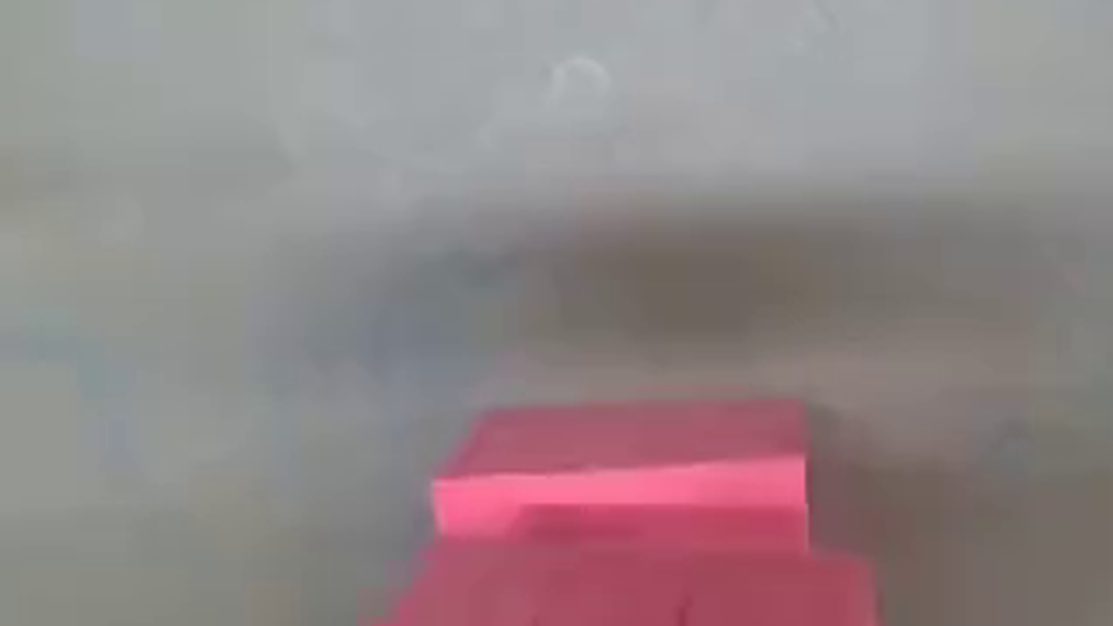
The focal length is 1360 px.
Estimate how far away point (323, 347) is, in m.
0.276
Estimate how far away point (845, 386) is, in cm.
27.8
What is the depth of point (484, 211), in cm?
27.1
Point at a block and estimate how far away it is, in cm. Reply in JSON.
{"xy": [712, 477], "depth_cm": 22.2}
